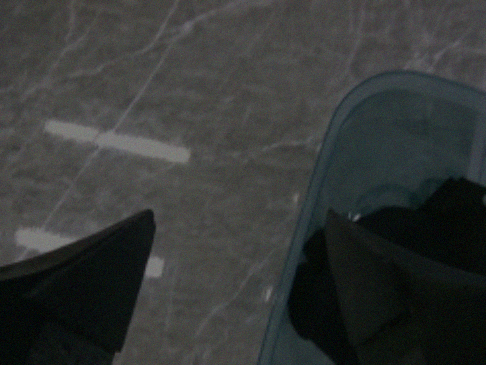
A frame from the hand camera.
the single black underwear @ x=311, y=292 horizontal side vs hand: right
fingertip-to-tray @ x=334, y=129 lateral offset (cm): right 11
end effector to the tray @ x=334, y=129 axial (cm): 19
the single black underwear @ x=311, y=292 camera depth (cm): 29
